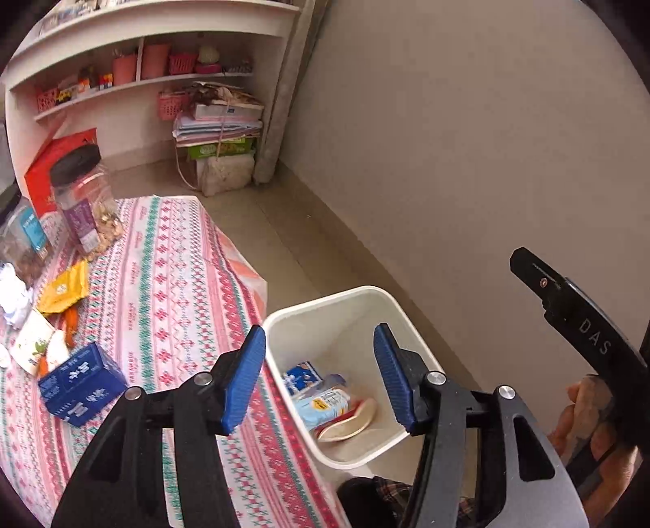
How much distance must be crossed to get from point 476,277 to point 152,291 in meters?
0.62

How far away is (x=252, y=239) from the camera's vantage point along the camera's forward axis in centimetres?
78.1

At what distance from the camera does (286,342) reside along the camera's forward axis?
390 millimetres

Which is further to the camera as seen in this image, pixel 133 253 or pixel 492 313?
pixel 492 313

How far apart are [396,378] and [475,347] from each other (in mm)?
589

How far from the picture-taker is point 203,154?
2.472ft

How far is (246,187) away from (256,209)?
6.00 inches

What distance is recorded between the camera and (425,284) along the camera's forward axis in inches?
24.14

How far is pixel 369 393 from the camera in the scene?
45.3 centimetres

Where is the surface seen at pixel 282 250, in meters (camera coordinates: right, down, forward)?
(-0.117, -0.058, 0.783)

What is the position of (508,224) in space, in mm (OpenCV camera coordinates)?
(385, -91, 401)

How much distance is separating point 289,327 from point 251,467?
206 millimetres

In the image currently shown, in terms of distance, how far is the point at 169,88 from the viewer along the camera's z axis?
0.74 m

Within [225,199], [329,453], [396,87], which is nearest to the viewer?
[329,453]

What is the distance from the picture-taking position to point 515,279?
0.41 meters

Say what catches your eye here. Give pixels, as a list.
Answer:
- blue box (81,384)

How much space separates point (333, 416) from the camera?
0.39 metres

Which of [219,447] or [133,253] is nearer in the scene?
[219,447]
